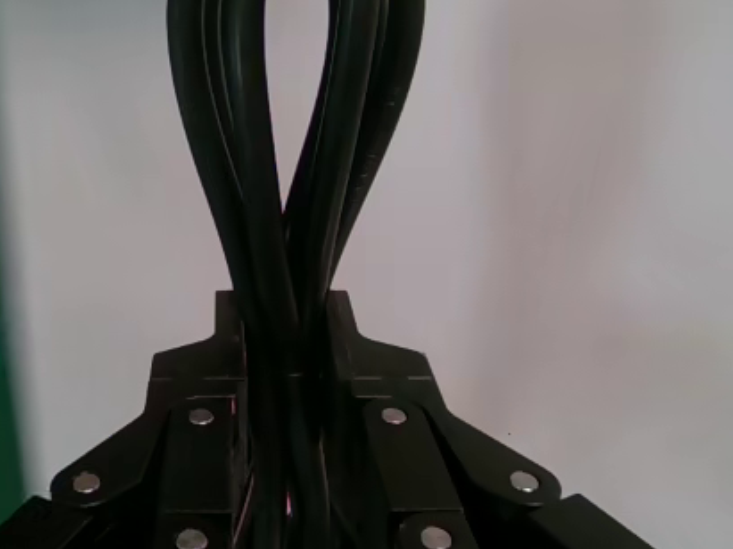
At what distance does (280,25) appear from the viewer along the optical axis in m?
0.284

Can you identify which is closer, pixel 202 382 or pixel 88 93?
pixel 202 382

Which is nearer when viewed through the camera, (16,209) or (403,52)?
(403,52)

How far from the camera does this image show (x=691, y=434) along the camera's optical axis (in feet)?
0.836

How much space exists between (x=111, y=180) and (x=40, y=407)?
0.130 m

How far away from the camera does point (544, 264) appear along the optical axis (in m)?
0.261

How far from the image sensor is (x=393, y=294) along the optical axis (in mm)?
283

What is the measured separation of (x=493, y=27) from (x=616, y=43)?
36 mm

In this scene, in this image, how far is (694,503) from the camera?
10.16 inches

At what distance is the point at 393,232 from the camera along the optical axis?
27.9cm

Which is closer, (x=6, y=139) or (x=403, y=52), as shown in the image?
(x=403, y=52)

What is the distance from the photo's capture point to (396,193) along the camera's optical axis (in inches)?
10.87

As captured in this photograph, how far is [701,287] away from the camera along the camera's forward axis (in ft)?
0.807

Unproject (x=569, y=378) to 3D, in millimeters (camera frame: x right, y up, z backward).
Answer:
(65, -34, -265)

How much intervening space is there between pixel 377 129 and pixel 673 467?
0.168 metres

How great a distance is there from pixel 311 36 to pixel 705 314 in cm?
15.7

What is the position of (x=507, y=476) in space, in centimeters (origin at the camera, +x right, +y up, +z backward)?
(1.9, -2.8, -11.0)

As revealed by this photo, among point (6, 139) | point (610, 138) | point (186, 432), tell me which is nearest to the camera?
point (186, 432)

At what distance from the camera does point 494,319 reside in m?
0.270

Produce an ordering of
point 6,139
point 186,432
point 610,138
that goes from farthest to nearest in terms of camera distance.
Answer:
1. point 6,139
2. point 610,138
3. point 186,432

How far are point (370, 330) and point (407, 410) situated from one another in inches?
6.66

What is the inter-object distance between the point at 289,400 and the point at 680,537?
17.1 cm

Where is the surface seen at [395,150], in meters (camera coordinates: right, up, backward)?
(0.009, 0.042, -0.273)
